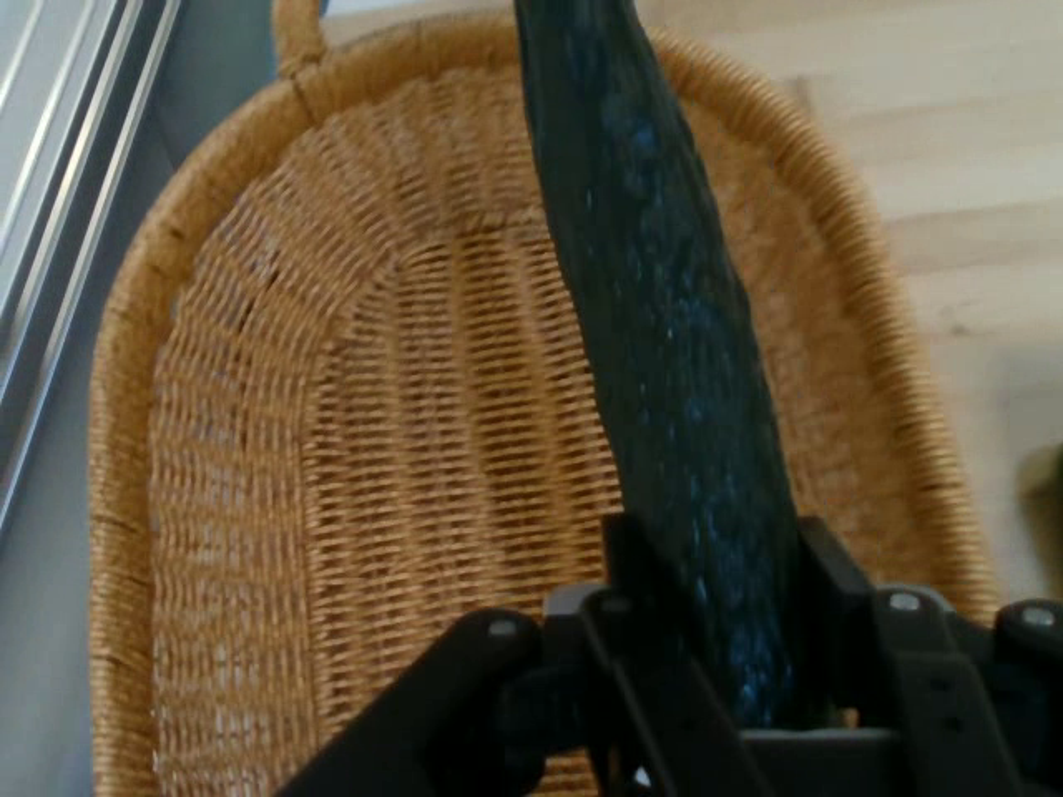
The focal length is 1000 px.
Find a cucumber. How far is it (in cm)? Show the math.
Pixel: (633, 216)
Endpoints: (595, 380), (752, 337)
Size in pixels = sqrt((752 - 595)**2 + (380 - 337)**2) = 163 px
Real size ~ 2.7 cm
Distance from the camera = focal length * real size / size in pixels = 1000 * 2.7 / 163 = 16.6 cm
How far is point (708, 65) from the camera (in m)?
0.34
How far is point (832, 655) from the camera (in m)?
0.15
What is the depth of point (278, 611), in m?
0.36
